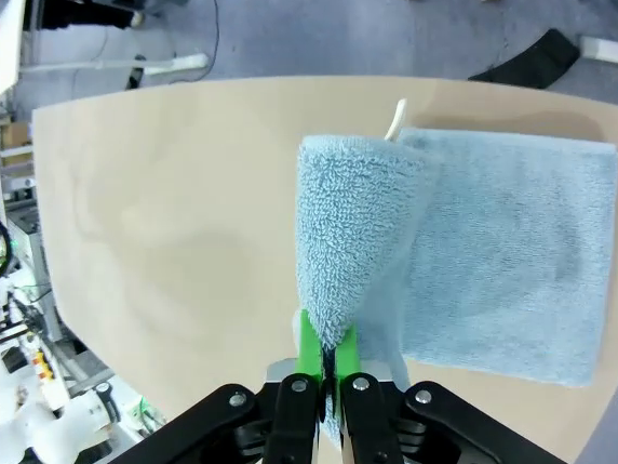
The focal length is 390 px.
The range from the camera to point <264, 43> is 1.410 m.
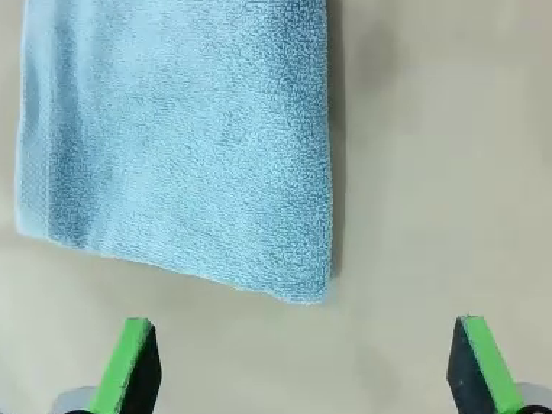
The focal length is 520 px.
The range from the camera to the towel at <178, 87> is 0.257 m.
